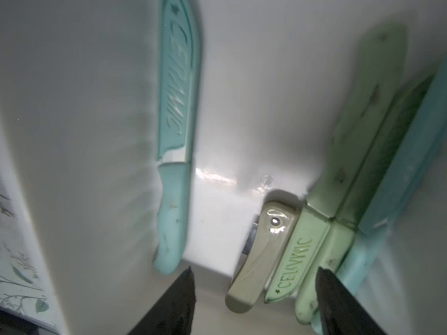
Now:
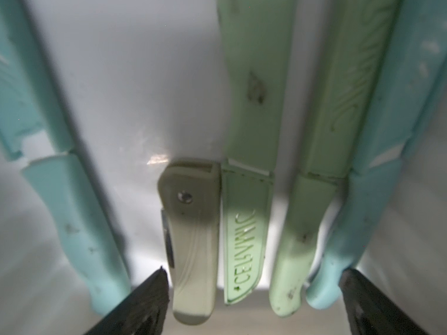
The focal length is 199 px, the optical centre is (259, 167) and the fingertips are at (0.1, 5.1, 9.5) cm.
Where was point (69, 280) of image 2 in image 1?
[150, 239]
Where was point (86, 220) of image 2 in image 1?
[182, 201]
